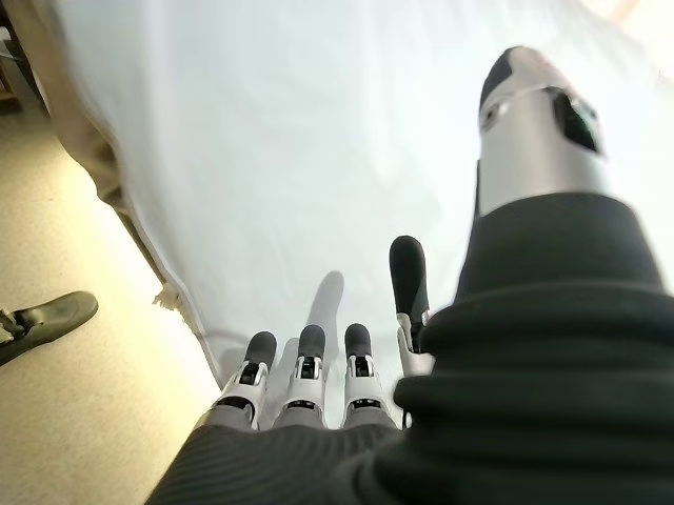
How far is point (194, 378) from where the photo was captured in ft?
1.65

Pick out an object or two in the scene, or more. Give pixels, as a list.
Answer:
- duvet (296,138)

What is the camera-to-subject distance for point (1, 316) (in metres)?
0.47

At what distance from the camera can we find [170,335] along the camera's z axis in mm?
524
